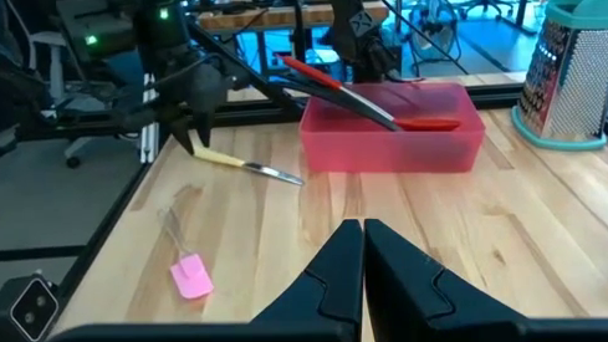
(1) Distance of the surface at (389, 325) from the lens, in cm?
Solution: 8.0 centimetres.
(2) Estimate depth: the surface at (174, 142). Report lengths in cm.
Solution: 70.8 centimetres.
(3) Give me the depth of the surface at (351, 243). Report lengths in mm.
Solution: 88 millimetres.
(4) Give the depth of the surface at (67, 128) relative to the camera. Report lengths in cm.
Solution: 76.5 centimetres.
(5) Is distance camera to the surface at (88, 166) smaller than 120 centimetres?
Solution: No.
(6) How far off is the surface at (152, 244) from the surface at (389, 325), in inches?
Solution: 17.7 inches.
